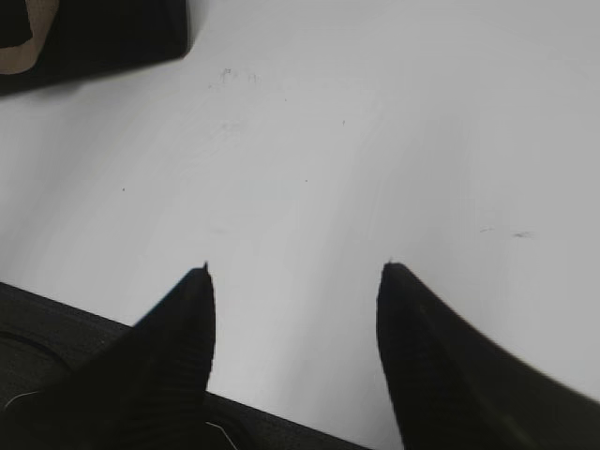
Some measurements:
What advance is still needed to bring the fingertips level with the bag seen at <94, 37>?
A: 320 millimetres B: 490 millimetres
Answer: A
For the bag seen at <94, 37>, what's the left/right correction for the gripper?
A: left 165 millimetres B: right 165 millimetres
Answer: A
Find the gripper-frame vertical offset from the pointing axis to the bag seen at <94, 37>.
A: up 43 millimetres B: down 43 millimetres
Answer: A
